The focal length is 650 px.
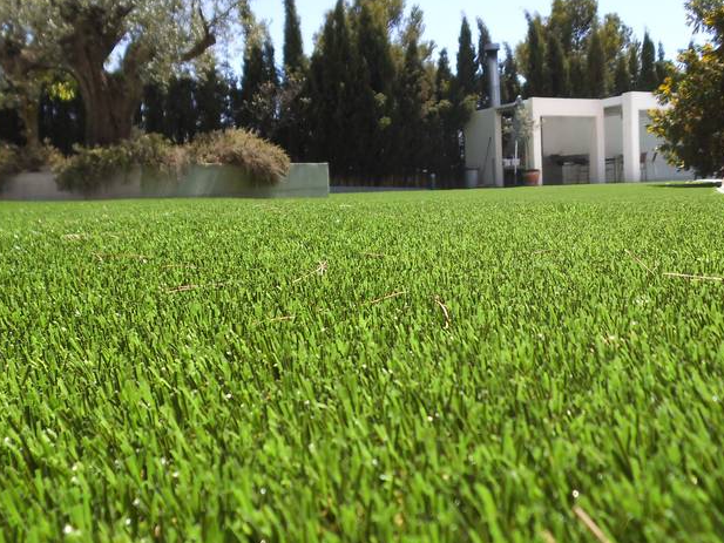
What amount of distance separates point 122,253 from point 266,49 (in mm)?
22809

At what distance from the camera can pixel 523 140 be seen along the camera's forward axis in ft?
92.2

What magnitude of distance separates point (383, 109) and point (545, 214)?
20291 mm

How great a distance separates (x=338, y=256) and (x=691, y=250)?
50.5 inches

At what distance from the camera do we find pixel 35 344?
1348mm

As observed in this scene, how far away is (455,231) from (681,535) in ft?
10.1

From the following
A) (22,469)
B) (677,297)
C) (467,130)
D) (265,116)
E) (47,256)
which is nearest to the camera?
(22,469)

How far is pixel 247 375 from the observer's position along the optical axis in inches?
43.1

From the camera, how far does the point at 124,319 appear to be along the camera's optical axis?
61.3 inches

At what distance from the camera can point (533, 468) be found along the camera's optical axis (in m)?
0.70

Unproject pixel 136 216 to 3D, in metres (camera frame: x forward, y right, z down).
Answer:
(5.90, -2.09, -0.51)

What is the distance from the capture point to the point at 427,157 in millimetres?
26084

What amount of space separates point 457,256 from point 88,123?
53.0 ft

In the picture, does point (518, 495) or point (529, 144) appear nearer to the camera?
point (518, 495)

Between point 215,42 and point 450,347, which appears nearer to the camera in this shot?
point 450,347

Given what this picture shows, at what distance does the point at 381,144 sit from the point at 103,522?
2479 centimetres

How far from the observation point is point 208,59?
56.8ft

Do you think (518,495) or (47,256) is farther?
(47,256)

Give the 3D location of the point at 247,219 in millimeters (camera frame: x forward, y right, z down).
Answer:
(5128, -921, -417)

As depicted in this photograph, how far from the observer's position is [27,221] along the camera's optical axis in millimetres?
5501

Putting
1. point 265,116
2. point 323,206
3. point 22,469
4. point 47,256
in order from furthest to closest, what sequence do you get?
point 265,116, point 323,206, point 47,256, point 22,469

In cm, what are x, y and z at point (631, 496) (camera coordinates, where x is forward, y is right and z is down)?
(61, 24, 20)

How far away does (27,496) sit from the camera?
73 cm
